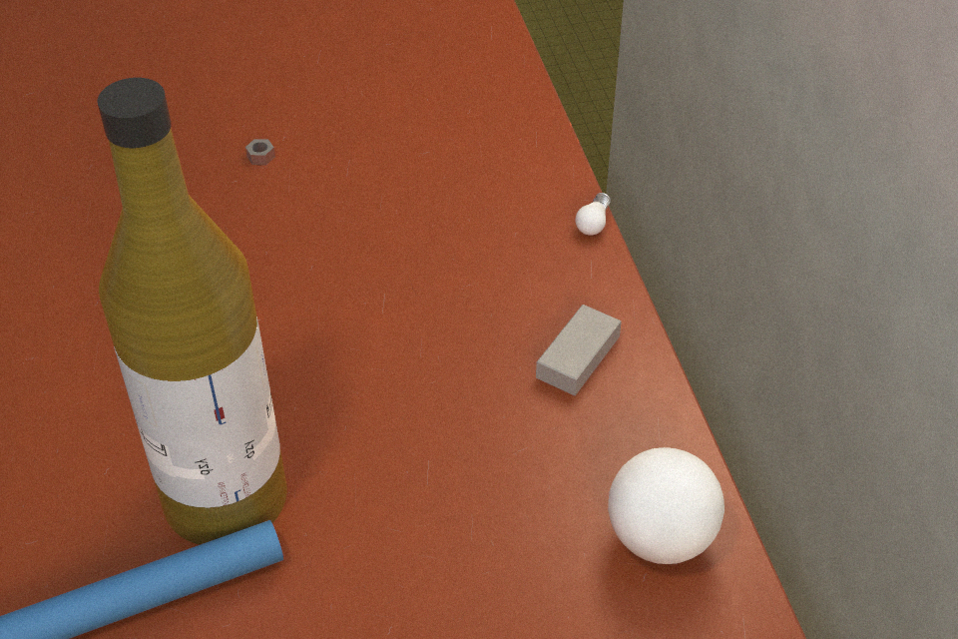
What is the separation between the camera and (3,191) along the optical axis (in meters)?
1.009

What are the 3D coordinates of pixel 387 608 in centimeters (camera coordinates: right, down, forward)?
(-5.2, 16.5, 75.8)

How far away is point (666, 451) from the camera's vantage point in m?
0.757

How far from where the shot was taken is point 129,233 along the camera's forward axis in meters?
0.636

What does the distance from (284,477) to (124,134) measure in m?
0.284

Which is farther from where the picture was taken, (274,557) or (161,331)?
(274,557)

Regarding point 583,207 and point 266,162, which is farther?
point 266,162

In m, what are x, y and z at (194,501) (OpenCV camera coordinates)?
(-0.162, 0.104, 0.755)

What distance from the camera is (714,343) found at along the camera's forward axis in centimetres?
143.0

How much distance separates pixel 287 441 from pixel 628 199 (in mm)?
900

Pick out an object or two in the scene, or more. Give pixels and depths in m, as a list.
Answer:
- ball (666, 505): 0.734 m
- block (578, 349): 0.872 m

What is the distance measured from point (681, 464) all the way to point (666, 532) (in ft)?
0.129

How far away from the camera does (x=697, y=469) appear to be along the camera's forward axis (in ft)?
2.453

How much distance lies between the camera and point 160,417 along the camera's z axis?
2.308 ft

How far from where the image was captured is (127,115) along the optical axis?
0.586 meters

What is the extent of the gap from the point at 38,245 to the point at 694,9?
68.9 centimetres

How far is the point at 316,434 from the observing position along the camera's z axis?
846 millimetres

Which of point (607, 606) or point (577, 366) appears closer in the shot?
point (607, 606)
